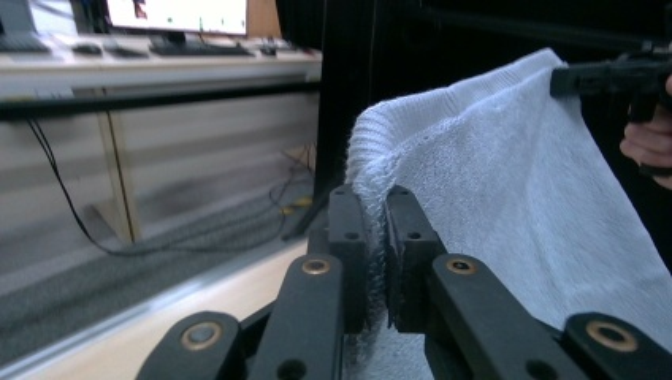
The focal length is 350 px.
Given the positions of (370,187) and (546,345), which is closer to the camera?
(546,345)

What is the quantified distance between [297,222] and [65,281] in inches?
37.52

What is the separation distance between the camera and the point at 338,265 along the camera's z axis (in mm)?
72

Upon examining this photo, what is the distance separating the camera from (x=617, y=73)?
0.919 feet

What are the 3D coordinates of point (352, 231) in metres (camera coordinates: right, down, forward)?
(0.004, 0.010, 0.083)

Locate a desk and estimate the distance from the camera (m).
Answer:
(159, 64), 1.220 m

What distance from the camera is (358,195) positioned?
0.106 meters

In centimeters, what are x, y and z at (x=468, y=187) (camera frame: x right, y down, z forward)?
(6.7, -0.1, 17.4)

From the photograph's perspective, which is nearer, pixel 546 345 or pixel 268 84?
pixel 546 345

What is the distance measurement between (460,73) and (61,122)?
1359 millimetres

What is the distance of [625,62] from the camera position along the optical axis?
0.944 ft

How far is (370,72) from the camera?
1408 mm

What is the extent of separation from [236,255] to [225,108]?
653 millimetres

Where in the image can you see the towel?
(490, 167)

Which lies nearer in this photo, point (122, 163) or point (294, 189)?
point (122, 163)

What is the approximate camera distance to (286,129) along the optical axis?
186.4 centimetres

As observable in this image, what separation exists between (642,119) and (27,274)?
1.705 m

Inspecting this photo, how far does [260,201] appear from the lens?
187.5 centimetres

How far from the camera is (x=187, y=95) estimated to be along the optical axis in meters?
0.965
